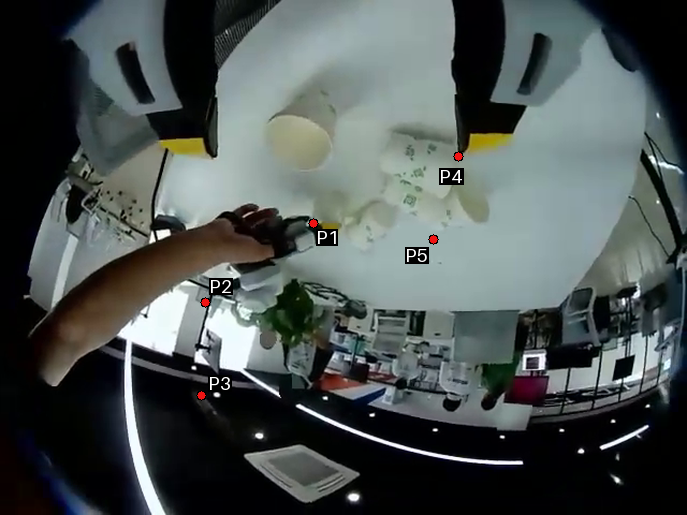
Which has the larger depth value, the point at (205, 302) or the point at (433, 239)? the point at (205, 302)
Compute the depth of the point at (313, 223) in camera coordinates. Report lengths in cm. 39.0 cm
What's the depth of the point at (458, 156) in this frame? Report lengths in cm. 25.3 cm
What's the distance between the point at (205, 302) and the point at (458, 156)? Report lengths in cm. 491.2 cm
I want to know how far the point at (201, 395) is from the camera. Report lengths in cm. 346.0 cm
